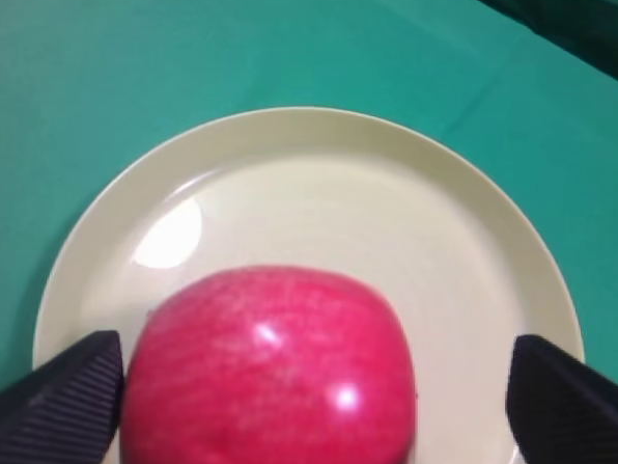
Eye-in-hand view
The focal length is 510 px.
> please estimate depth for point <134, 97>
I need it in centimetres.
Around 24.0cm
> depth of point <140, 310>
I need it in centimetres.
Around 18.6cm
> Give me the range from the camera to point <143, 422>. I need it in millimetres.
Around 96mm
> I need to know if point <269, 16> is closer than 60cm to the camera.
Yes
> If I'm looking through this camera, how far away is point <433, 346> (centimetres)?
Around 19.0cm
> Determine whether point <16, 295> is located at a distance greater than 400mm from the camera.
No
